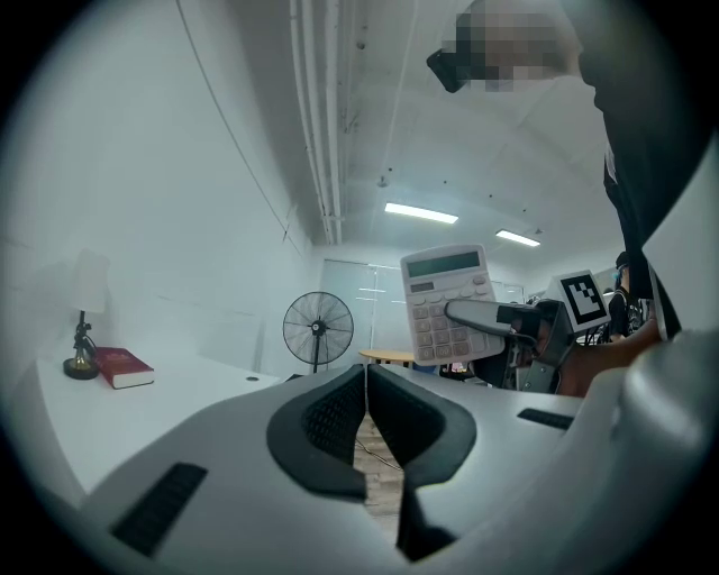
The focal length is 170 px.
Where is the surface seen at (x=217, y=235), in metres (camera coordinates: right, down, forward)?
(-0.932, -0.317, 0.891)

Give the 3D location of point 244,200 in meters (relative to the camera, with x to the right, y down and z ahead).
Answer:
(-0.904, -0.649, 1.091)

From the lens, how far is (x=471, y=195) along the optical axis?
2733 millimetres

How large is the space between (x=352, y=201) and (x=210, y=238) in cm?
259.0

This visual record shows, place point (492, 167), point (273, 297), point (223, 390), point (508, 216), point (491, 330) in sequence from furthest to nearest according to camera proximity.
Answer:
point (508, 216)
point (492, 167)
point (273, 297)
point (223, 390)
point (491, 330)

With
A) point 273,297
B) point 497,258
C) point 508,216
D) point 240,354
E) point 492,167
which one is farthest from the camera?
point 497,258

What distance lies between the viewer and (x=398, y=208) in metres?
2.295

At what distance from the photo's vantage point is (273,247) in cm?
168.8

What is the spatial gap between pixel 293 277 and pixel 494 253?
459.4 cm

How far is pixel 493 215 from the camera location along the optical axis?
2980 millimetres

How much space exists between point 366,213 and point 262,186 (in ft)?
7.265

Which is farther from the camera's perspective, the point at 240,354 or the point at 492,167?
the point at 492,167

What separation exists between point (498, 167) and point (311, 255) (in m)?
3.684

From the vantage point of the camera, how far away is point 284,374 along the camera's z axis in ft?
7.108

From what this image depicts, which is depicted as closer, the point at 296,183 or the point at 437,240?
the point at 296,183

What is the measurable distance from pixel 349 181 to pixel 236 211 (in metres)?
2.091

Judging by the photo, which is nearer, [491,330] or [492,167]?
[491,330]

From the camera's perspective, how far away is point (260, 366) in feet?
4.997

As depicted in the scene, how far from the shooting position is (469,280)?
21.5cm

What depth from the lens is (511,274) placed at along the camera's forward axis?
3.658 m

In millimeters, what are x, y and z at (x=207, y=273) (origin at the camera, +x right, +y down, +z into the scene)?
(-951, -65, 843)

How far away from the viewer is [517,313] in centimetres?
14.8

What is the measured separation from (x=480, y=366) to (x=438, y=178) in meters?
3.258
